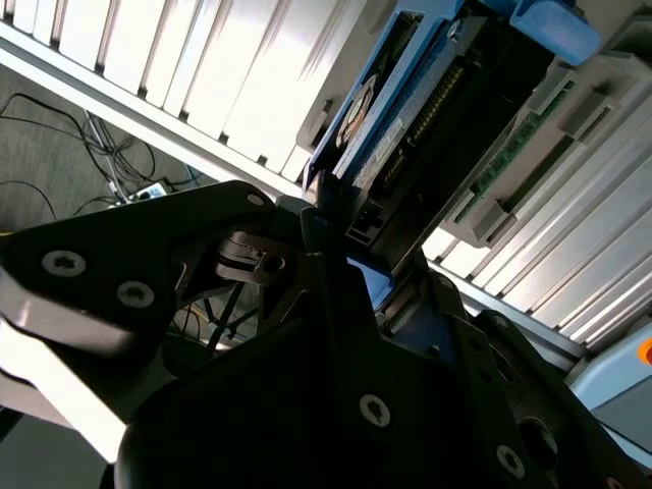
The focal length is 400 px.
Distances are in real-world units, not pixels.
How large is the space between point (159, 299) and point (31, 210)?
67.36 inches

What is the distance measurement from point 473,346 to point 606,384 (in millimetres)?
435

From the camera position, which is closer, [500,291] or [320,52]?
[320,52]

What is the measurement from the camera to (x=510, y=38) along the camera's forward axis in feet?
0.34

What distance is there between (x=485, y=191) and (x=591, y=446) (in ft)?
0.89

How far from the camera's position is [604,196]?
36.0 centimetres

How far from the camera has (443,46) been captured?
4.61 inches

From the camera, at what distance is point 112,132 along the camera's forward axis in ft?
4.17

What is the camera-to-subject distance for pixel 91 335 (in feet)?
0.21

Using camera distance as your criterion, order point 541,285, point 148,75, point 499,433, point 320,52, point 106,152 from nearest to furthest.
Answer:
point 499,433
point 320,52
point 148,75
point 541,285
point 106,152

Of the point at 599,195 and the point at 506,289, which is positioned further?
the point at 506,289

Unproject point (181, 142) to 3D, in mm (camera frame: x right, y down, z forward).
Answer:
(-133, -93, 374)

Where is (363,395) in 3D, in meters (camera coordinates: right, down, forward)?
(0.007, 0.026, 0.068)

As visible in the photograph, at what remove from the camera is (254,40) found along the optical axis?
12.79 inches

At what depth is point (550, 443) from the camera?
0.09 m

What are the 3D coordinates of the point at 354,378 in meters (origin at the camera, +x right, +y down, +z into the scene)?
(0.005, 0.024, 0.070)

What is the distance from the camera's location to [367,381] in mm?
71

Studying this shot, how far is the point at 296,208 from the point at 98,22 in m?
0.32

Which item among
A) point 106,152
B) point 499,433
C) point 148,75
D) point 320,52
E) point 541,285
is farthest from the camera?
point 106,152

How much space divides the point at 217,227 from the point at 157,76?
0.31m

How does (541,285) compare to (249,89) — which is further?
(541,285)

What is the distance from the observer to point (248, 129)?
36.2cm

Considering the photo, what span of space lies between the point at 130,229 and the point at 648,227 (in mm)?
447
